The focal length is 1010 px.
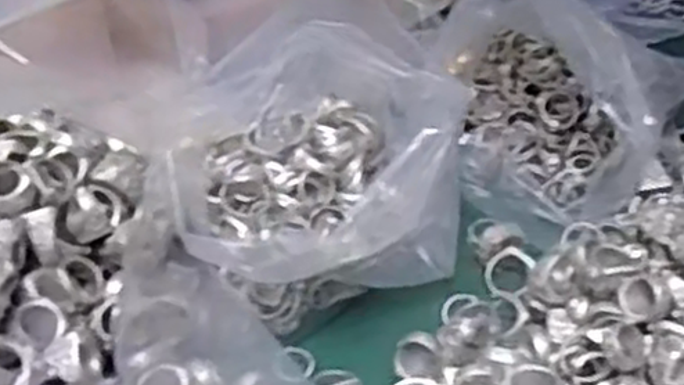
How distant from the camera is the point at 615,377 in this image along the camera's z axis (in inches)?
18.45

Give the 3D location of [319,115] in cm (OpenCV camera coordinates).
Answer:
(-1.2, -4.1, 53.9)

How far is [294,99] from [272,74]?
2.8cm

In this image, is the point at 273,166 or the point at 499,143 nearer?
the point at 273,166

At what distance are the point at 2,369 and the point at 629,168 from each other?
1.103 feet

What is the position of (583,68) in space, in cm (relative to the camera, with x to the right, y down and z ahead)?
(13.2, -6.8, 55.1)

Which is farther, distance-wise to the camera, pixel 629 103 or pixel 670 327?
pixel 629 103

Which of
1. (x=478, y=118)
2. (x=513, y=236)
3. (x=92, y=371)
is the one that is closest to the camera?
(x=92, y=371)

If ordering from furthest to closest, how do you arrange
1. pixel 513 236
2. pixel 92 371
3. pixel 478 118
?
pixel 478 118, pixel 513 236, pixel 92 371

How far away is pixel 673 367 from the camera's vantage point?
45.6 cm

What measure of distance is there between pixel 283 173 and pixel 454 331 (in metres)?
0.115

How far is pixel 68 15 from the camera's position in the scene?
0.612 meters

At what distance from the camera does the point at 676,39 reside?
0.723 m

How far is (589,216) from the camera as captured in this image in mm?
563

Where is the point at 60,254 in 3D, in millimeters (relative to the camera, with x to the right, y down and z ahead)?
(-133, 29, 477)

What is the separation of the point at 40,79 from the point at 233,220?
0.170 m

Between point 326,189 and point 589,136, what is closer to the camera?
point 326,189

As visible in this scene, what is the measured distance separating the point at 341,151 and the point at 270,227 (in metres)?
0.054

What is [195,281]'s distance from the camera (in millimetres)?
523

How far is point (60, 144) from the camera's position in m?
0.516

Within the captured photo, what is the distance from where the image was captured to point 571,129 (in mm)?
613

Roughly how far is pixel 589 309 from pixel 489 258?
7.5cm

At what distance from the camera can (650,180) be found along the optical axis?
57.0cm
